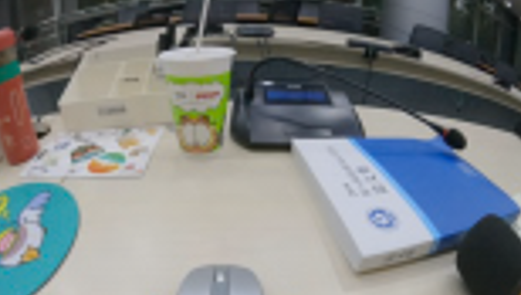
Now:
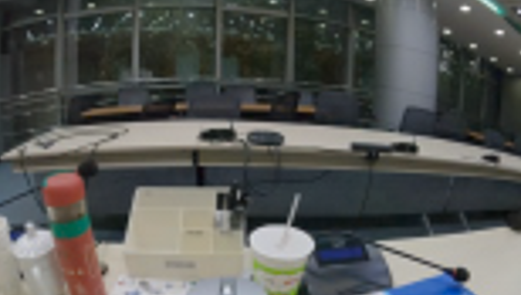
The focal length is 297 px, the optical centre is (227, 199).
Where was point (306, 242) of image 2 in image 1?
[226, 53]
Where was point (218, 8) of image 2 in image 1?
out of view
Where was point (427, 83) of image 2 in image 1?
[438, 6]
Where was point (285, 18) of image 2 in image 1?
out of view
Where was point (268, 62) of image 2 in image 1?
out of view
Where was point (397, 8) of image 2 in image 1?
out of view
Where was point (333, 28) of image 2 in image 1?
out of view
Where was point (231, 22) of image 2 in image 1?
out of view
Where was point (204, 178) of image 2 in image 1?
hidden
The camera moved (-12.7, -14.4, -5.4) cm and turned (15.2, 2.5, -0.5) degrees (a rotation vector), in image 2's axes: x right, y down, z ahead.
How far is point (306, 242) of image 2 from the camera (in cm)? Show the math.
In image 1: (226, 53)
Lens distortion: too large to triangulate
Depth by eye: about 41.0 cm
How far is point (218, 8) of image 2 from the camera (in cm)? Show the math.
In image 1: out of view, so can't triangulate
Depth by eye: about 425.6 cm
